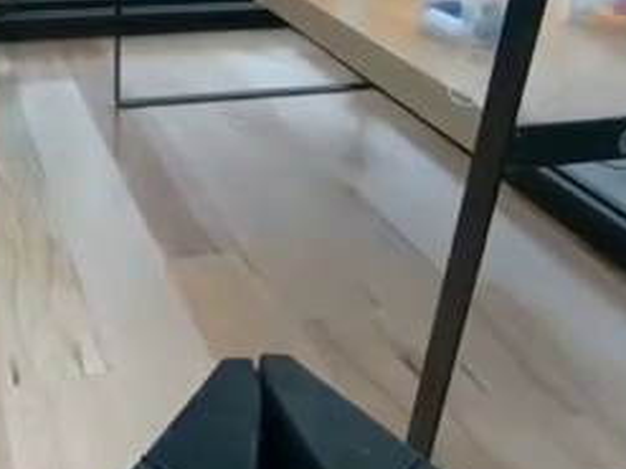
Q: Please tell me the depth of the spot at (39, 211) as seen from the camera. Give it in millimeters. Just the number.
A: 429
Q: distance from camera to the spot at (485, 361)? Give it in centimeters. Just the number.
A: 36.3
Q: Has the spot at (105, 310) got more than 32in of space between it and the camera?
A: no
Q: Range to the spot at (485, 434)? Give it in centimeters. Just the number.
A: 32.3
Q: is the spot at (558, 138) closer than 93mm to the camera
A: no
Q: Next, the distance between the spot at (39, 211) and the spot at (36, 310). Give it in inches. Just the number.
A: 3.7
